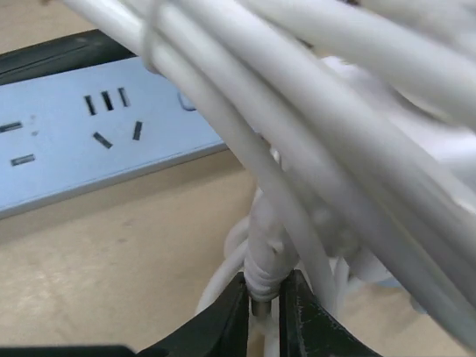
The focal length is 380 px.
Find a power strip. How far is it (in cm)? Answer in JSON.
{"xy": [24, 144], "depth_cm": 15.1}
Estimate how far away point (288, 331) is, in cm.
9.3
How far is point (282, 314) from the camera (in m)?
0.110
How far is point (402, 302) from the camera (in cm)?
21.6
